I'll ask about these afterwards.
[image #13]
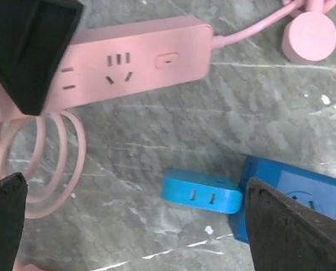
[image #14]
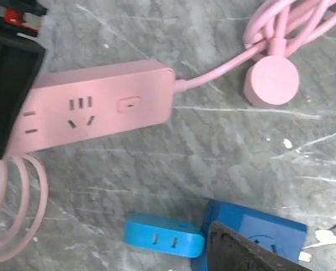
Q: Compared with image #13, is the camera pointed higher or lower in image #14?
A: higher
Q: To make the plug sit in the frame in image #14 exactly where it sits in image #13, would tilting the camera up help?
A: no
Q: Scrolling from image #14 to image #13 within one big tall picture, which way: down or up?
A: down
